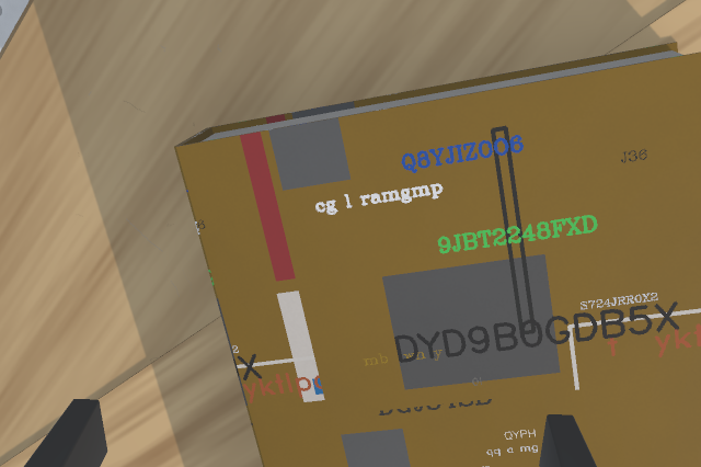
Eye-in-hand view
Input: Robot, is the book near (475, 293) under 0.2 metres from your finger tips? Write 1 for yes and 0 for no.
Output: 1
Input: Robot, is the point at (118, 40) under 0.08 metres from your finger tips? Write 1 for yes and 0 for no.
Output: 0
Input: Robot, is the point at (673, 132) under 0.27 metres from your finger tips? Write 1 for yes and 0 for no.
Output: 1
